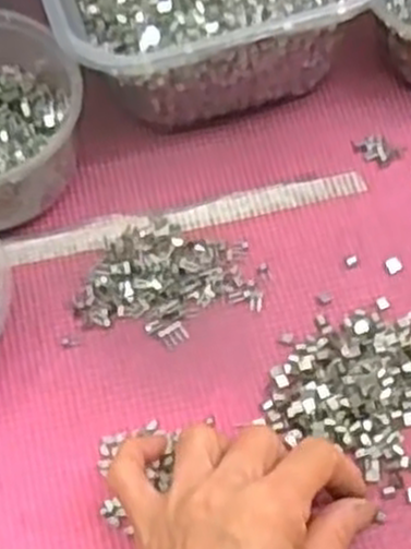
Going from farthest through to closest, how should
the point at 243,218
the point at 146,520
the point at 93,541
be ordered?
the point at 243,218 > the point at 93,541 > the point at 146,520

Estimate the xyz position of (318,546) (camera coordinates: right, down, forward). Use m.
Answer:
(0.045, 0.110, 0.339)

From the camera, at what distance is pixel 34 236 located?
1.582 feet

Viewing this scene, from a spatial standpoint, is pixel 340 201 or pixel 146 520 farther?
pixel 340 201

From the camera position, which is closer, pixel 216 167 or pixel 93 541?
pixel 93 541

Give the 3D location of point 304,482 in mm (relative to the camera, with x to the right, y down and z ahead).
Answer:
(38, 81, 330)

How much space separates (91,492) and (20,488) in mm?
33

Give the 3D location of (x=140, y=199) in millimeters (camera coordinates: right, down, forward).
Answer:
(-35, -39, 494)

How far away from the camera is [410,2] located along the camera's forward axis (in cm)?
48.7

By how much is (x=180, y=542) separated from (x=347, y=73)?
1.013 feet

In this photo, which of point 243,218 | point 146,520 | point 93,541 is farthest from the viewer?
point 243,218

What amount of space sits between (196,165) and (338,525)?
0.23 metres

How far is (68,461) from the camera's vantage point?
40.9cm

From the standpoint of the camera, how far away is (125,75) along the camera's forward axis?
464 millimetres

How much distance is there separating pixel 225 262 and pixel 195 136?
9.0cm

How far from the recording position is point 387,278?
0.45 m

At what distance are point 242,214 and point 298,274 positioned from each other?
5.0 cm

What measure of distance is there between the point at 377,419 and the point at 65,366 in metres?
0.16

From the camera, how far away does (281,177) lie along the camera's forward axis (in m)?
0.49

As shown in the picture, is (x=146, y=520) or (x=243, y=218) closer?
(x=146, y=520)

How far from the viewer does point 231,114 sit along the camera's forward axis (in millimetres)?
514

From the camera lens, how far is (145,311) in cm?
44.7

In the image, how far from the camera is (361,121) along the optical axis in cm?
50.4
